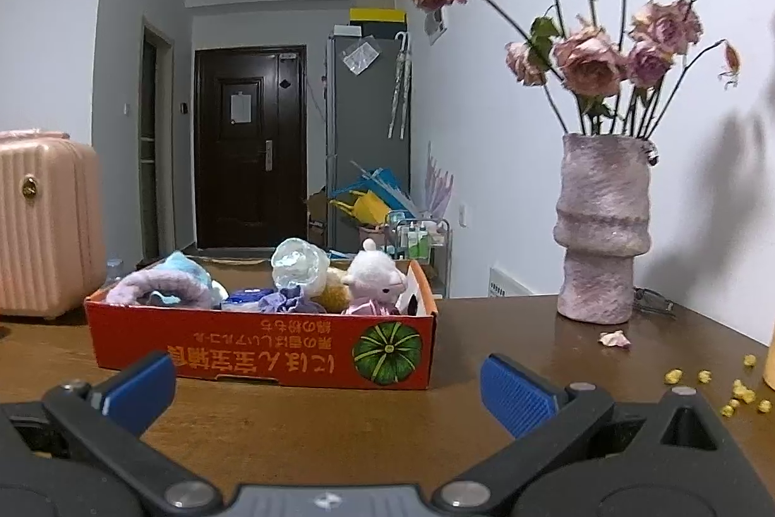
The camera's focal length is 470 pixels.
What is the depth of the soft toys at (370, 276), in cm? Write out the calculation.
True size ≈ 6.3 cm
Edge pixels: (344, 276), (407, 278)
Size in the image = √((407 - 344)² + (278 - 276)²) = 63 px
Depth = focal length · true size / size in the image = 470 · 6.3 / 63 = 47.0 cm
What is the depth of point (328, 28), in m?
4.53
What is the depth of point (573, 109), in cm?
95.9
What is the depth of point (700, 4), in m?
0.47
